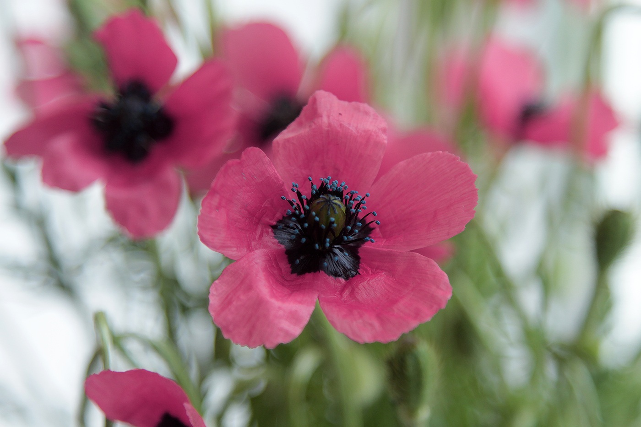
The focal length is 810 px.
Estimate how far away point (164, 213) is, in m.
0.18
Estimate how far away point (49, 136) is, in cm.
19.8
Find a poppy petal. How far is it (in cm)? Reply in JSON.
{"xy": [331, 143], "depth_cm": 16.1}
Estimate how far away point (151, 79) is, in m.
0.20
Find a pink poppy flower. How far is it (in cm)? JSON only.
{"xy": [331, 229], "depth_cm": 16.7}
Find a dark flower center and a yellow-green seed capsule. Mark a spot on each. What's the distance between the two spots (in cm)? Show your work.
Dark flower center: at (324, 229), depth ≈ 16.7 cm
Yellow-green seed capsule: at (328, 212), depth ≈ 16.2 cm
Offset in the image plane ≈ 0.3 cm
Depth offset = 16.7 − 16.2 = 0.5 cm
Straight-line distance = √(offset in the image plane² + depth offset²) = √(0.3² + 0.5²) = 0.6 cm
